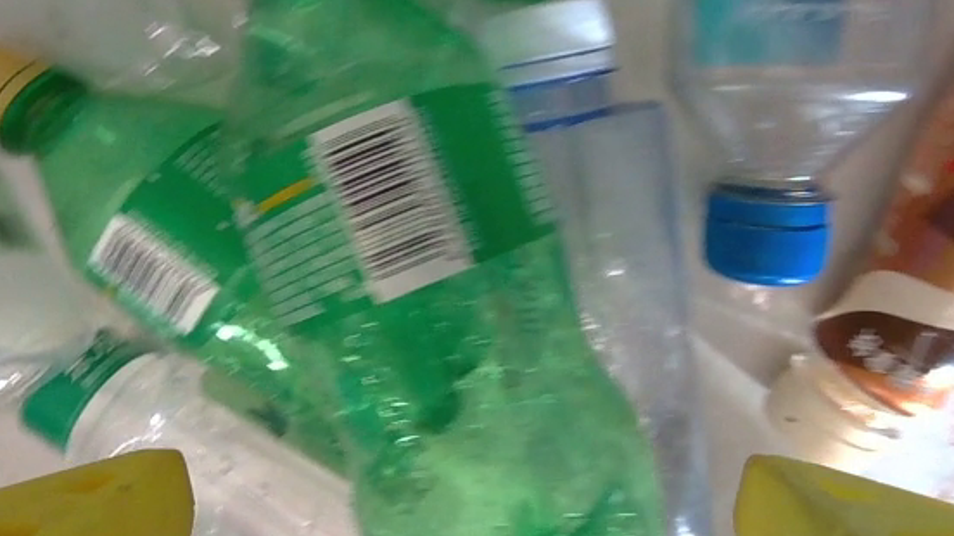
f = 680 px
From the viewpoint of this photo, the green bottle at [426, 329] is 11.7 centimeters away.
The TCP must translate sideways to align with the green bottle at [426, 329], by 0.7 centimeters to the left.
The vertical component of the green bottle at [426, 329]'s offset from the gripper axis, in the wrist image, is 0.6 centimeters up.
